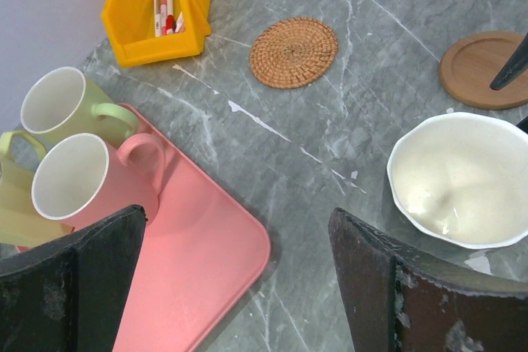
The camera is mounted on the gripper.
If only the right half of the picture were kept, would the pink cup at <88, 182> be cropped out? yes
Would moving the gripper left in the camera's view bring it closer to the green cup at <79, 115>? yes
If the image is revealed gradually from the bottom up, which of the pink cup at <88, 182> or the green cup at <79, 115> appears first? the pink cup
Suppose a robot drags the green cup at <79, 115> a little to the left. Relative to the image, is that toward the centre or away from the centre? away from the centre
